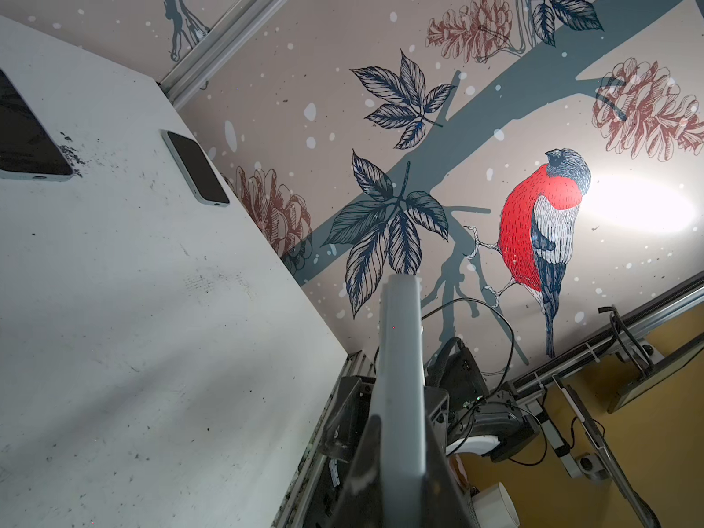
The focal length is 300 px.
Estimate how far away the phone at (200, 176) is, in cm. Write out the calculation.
Actual size ≈ 15.3 cm
Edges: (177, 133), (216, 205)
Size in pixels = √((216 - 177)² + (205 - 133)²) = 82 px
Distance = focal length × actual size / size in pixels = 300 × 15.3 / 82 = 56.0 cm
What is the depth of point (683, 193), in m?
0.623
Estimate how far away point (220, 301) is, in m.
0.463
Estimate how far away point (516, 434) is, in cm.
50.2
